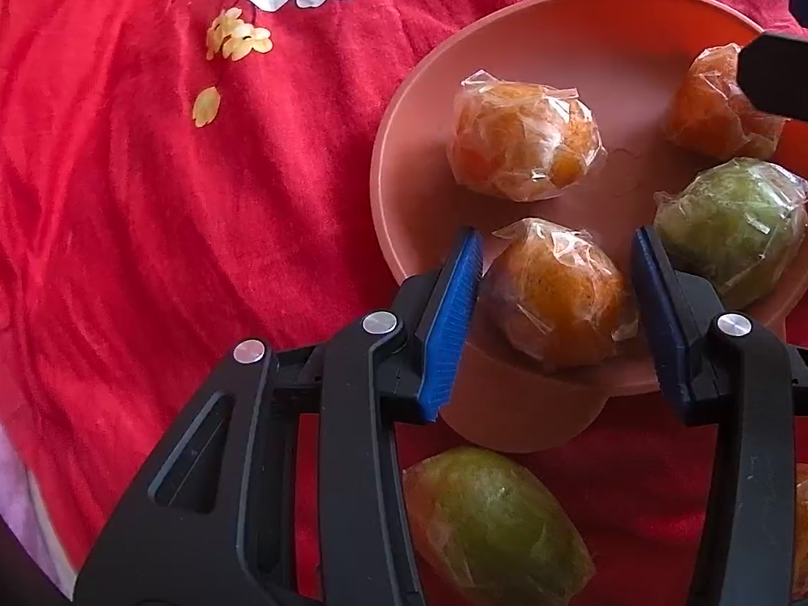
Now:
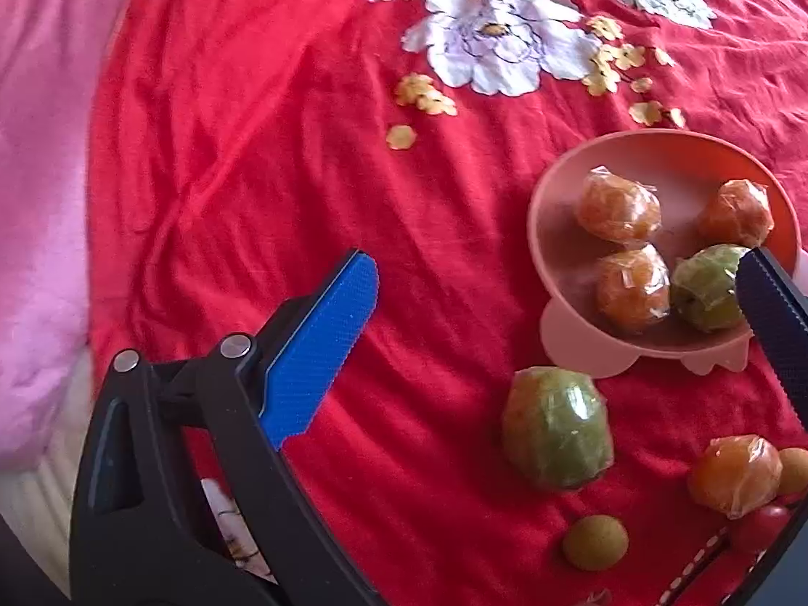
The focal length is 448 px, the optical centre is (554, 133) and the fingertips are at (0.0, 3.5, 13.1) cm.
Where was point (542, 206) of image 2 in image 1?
[394, 156]
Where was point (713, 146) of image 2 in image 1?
[665, 0]
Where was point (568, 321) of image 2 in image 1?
[470, 360]
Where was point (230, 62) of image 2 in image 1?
[27, 84]
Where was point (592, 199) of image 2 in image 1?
[466, 135]
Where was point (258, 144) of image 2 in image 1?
[78, 172]
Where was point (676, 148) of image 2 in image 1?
[608, 12]
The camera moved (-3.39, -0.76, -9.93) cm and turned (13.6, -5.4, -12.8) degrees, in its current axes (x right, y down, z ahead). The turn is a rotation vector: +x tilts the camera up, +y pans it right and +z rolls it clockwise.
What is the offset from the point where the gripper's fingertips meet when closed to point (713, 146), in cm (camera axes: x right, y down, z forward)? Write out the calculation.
In image 1: (665, 0)
Lens distortion: small
Corrected for the turn = (665, 0) rotated by (-13.6, 5.4, 12.8) degrees = (721, 139)
Shift in x = 721 − 713 = 8 px, too small to triangulate
Estimated depth ≈ 26.6 cm
Right of the camera ≈ 9.9 cm
Down from the camera ≈ 0.8 cm
Offset = (right, down, depth) − fingertips = (9.9, 0.8, 26.6) − (0.0, 3.5, 13.1) = (9.9, -2.7, 13.5) cm
Between the fingers? no
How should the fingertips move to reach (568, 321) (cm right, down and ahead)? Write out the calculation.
In image 1: (470, 360)
Lens distortion: noticeable, but triangulation still works here
Corrected for the turn = (470, 360) rotated by (-13.6, 5.4, 12.8) degrees = (435, 482)
Shift in y = 482 − 321 = 161 px
Pixels from centre = 482 − 133 = 349 px
Depth = (focal length × move down − pixels from centre × move ahead) / shift = (448 × (-0.76) − 349 × (-9.93)) / 161 = (-340.48 − (-3465.57)) / 161 = 3125.09 / 161 = 19.4 cm
Right of the camera ≈ 0.7 cm
Down from the camera ≈ 8.7 cm
Offset = (right, down, depth) − fingertips = (0.7, 8.7, 19.4) − (0.0, 3.5, 13.1) = (0.7, 5.2, 6.3) cm
Between the fingers? no
